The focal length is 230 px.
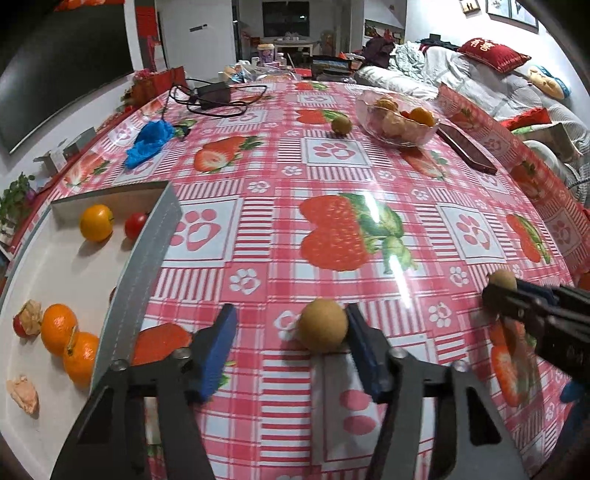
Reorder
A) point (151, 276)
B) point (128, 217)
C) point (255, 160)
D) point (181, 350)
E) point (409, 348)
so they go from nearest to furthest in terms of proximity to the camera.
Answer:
point (181, 350), point (409, 348), point (151, 276), point (128, 217), point (255, 160)

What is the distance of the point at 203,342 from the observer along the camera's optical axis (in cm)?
8.0

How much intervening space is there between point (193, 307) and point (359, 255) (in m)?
0.114

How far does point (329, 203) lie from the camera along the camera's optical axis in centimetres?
18.2

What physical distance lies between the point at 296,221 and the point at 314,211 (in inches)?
0.73

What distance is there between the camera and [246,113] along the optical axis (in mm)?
329

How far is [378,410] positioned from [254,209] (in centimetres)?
16.4

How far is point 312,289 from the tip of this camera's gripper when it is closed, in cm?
1.9

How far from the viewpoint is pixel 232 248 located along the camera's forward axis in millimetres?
154

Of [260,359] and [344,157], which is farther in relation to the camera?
[344,157]

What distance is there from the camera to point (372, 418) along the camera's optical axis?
0.288ft

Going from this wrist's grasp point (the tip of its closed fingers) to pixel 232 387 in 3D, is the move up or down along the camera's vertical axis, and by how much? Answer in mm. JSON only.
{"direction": "down", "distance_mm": 35}

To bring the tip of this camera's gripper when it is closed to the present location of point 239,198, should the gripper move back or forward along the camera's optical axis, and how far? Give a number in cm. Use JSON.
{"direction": "forward", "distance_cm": 5.5}

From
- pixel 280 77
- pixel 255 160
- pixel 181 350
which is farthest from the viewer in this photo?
pixel 280 77

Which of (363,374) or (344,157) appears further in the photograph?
(344,157)

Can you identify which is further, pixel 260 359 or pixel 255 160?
pixel 255 160

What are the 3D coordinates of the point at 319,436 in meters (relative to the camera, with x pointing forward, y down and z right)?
(0.084, 0.091, 0.015)

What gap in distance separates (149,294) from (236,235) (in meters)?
0.076

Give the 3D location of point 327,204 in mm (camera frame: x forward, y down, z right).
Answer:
(182, -39, 31)

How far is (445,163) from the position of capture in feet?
0.783

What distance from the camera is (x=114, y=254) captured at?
14.9cm

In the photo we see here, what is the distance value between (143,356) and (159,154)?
10.41 inches

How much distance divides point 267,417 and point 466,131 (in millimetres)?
609

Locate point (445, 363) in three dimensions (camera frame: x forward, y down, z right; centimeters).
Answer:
(10.0, 6.7, 9.4)

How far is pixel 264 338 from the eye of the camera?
4.61 inches

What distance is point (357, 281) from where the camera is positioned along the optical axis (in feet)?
0.454

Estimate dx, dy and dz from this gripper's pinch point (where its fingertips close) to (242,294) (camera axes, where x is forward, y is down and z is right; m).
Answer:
(0.002, -0.009, -0.028)
